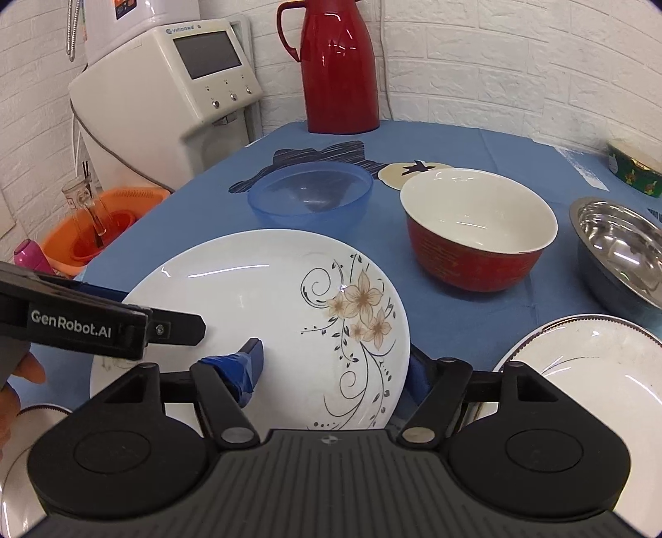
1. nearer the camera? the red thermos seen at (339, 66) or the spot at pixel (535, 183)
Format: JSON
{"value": "spot at pixel (535, 183)"}
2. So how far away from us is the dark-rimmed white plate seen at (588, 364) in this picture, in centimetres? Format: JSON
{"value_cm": 12.1}
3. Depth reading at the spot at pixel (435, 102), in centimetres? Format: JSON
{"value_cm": 51.7}
